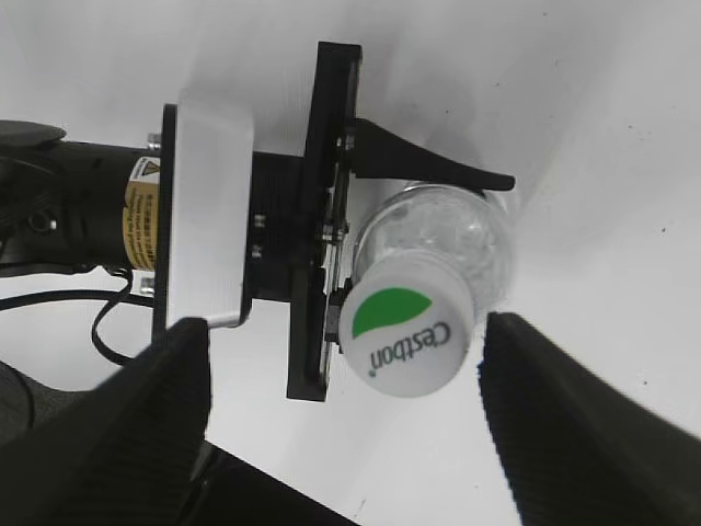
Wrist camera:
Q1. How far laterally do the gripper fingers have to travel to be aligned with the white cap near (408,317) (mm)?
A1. 13 to the right

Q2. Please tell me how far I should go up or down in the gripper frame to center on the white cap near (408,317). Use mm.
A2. 10 up

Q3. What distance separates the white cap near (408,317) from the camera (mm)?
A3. 117

